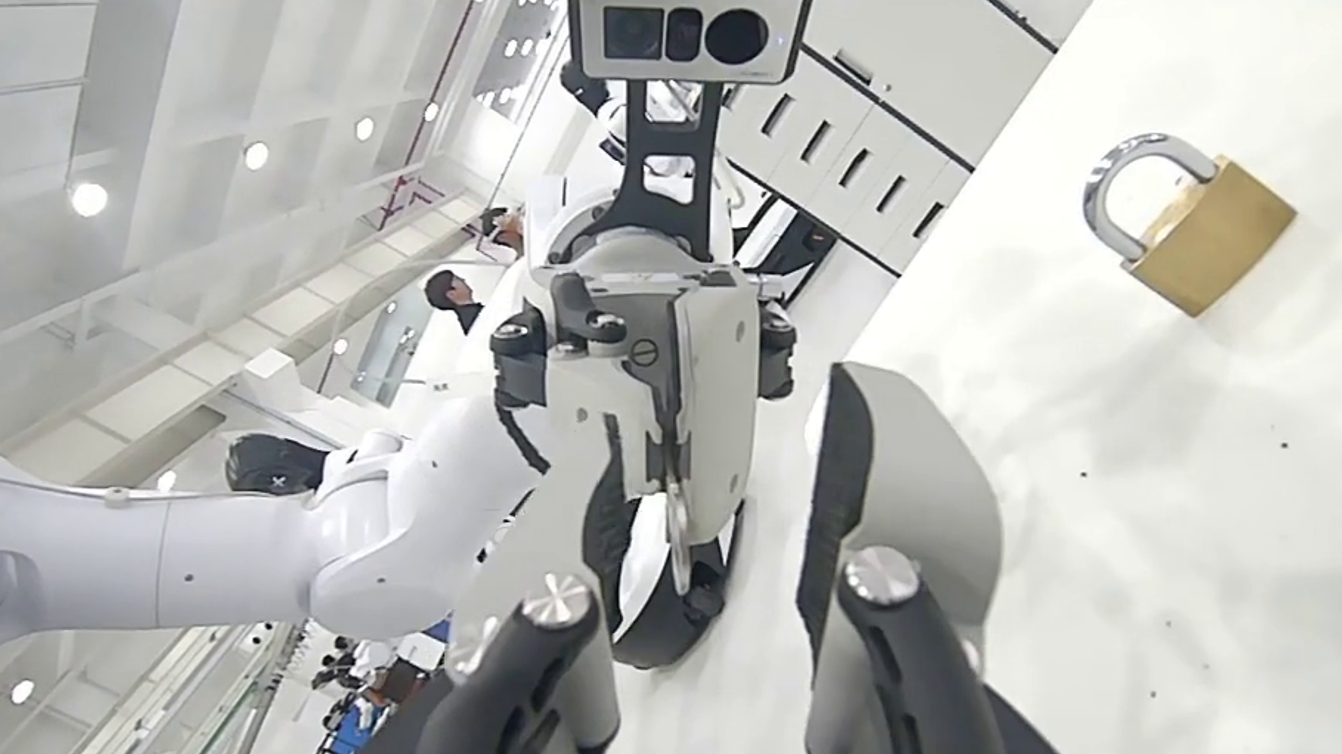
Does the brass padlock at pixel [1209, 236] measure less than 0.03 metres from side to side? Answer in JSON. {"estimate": false}
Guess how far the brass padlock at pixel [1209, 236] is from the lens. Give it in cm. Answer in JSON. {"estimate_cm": 22.6}
